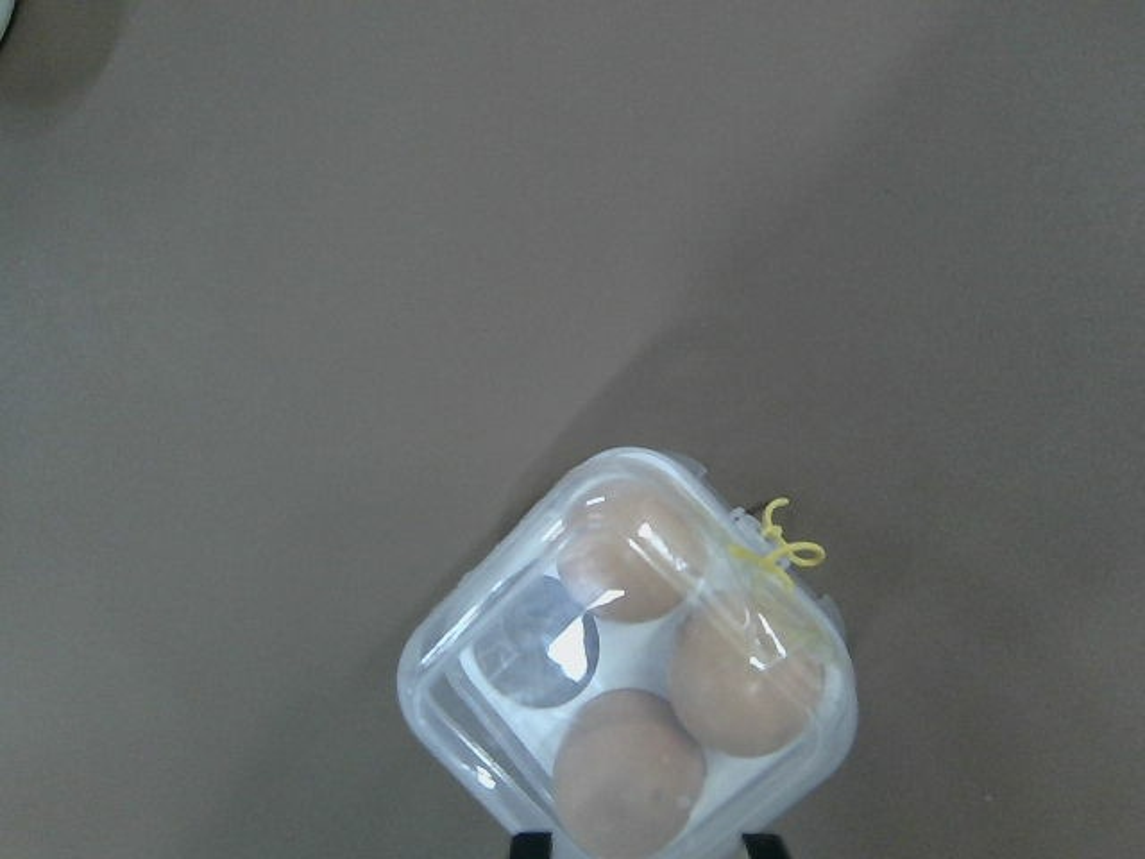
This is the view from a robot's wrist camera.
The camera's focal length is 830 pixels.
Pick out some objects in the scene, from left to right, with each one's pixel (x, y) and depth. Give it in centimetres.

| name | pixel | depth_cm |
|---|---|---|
| brown egg | [628, 779] | 22.0 |
| brown egg | [632, 553] | 21.7 |
| clear plastic egg container | [643, 666] | 24.3 |
| brown egg | [739, 682] | 20.7 |
| yellow string | [802, 553] | 25.9 |

